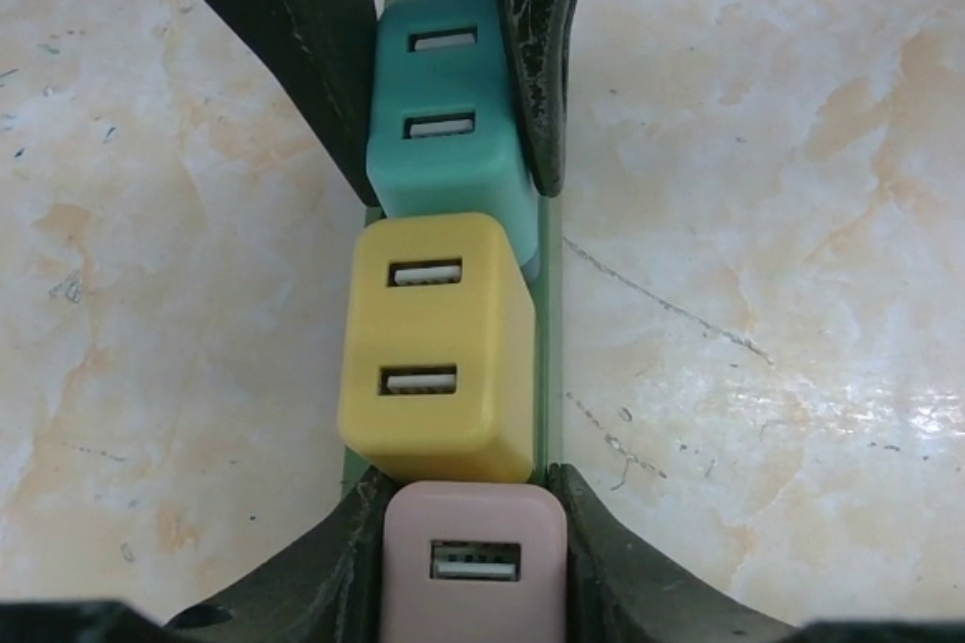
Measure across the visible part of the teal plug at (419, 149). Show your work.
Real size: about 2.5 cm
Endpoints: (366, 161), (515, 129)
Size in pixels = sqrt((515 - 366)^2 + (161 - 129)^2) = 152 px
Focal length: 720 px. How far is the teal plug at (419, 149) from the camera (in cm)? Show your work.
Depth = focal length * real size / size in pixels = 720 * 2.5 / 152 = 11.8 cm
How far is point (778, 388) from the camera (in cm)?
17.7
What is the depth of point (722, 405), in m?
0.178
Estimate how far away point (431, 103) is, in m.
0.117
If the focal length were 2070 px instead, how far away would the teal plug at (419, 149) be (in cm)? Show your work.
Depth = focal length * real size / size in pixels = 2070 * 2.5 / 152 = 34.0 cm
